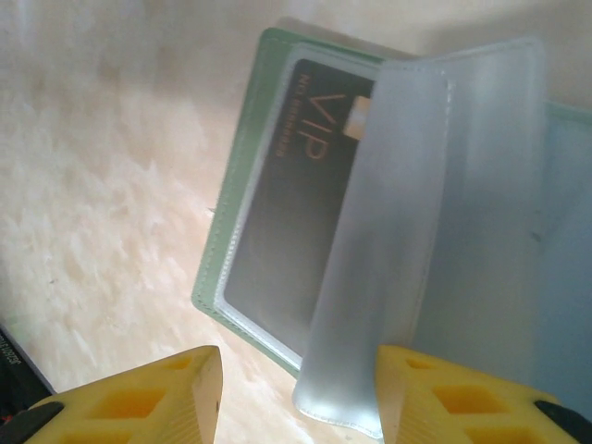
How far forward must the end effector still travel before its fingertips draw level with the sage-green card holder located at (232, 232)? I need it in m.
About 0.055 m
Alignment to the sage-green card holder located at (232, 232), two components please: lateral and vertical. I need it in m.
0.025 m to the left, then 0.010 m up
